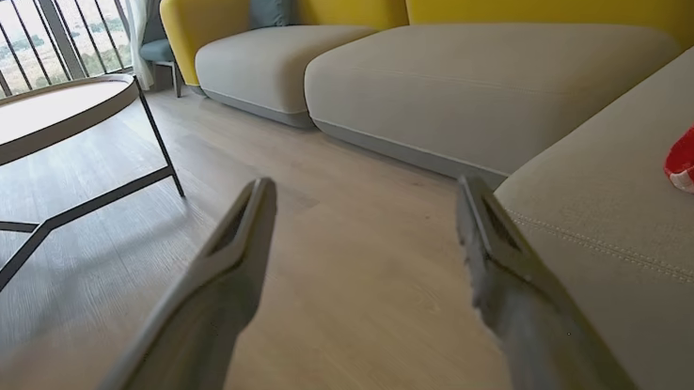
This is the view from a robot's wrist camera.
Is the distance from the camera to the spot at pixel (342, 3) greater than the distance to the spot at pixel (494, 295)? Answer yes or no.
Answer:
Yes.
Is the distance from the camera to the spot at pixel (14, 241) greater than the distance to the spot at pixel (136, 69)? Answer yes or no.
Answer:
No.
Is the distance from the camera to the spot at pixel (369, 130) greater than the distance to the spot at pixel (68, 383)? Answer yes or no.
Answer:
Yes.
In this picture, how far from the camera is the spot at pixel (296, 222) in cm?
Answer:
Roughly 135 centimeters from the viewpoint.
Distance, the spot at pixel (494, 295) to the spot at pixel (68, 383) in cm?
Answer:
That's roughly 117 centimeters.
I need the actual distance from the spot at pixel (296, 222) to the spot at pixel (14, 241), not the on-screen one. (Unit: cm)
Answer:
Estimated: 102 centimeters.
